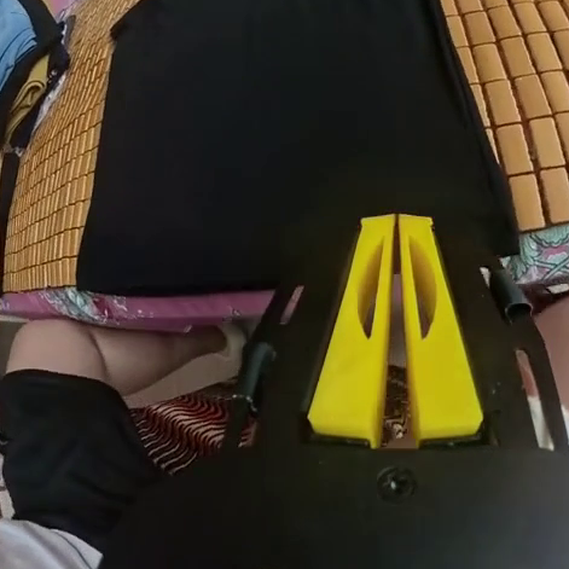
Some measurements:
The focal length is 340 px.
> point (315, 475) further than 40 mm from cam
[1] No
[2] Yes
[2]
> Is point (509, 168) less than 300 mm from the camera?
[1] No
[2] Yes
[2]
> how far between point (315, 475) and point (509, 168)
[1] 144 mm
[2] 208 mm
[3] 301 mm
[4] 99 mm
[2]
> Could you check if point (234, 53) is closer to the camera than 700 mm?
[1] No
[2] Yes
[2]
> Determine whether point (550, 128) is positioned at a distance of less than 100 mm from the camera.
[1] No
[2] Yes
[1]
